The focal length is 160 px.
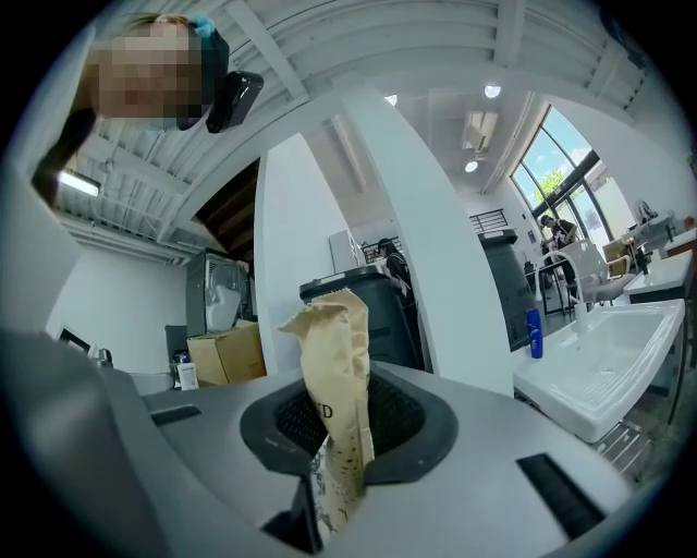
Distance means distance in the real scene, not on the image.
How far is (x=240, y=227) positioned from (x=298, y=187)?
104.5 centimetres

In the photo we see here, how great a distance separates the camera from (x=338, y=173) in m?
5.202

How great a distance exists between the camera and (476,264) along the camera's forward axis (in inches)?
14.88

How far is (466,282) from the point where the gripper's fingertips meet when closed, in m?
0.417

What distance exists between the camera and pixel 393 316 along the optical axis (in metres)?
0.778

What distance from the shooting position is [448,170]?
181.20 inches

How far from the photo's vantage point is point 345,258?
6.619 ft

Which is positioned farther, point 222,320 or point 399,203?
point 222,320

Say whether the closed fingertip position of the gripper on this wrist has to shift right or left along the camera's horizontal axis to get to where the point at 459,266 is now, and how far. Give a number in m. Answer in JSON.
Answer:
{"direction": "right", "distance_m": 0.296}

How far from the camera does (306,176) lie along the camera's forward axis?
1.966 m

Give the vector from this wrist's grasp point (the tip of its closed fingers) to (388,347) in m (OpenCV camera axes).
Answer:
(0.183, 0.256, 0.625)

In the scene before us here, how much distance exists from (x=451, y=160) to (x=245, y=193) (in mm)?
6082

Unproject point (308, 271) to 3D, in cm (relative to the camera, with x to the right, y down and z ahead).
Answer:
(-36.7, -8.0, 142.7)

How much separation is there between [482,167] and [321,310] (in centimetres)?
737.4

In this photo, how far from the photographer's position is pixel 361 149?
4.593m

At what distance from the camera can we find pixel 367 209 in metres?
5.671

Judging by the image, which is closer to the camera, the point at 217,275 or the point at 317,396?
the point at 317,396

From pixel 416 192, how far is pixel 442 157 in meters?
5.976

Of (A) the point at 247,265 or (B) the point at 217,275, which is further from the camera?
(A) the point at 247,265

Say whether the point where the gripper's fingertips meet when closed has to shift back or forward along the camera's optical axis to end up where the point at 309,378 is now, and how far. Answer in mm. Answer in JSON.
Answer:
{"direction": "back", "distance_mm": 23}

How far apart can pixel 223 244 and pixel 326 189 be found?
1.941 m

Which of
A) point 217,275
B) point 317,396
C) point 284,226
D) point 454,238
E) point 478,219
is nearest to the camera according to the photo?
point 317,396

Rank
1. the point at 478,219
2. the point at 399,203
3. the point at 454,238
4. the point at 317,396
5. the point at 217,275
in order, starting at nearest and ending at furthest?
the point at 317,396
the point at 454,238
the point at 399,203
the point at 217,275
the point at 478,219

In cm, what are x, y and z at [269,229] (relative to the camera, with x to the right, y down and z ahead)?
(-55.9, -35.6, 104.7)

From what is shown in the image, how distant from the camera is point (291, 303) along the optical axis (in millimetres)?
1084

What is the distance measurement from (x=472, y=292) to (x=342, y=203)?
617.9 centimetres

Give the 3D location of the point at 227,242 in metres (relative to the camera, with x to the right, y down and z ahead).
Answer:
(-1.890, -0.590, 2.155)
